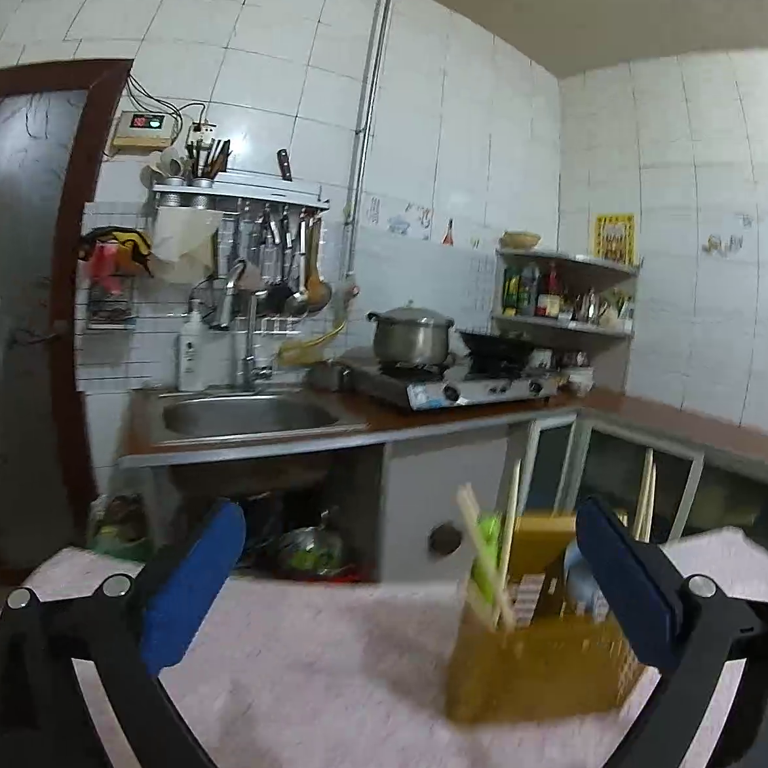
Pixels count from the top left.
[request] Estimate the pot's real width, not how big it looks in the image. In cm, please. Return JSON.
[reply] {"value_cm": 23.9}
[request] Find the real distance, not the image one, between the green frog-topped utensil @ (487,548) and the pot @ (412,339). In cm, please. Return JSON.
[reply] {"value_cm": 98.8}
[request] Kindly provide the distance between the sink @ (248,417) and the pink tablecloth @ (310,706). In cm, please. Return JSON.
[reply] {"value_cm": 84.1}
